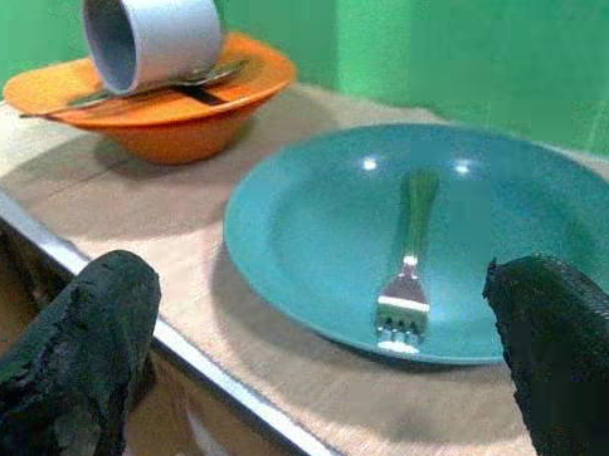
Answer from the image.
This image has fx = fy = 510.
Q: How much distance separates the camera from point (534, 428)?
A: around 87 mm
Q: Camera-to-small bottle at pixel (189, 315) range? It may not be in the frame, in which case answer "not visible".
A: not visible
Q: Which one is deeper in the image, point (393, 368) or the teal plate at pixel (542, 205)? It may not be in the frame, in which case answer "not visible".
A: the teal plate at pixel (542, 205)
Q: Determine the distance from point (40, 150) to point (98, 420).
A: around 464 mm
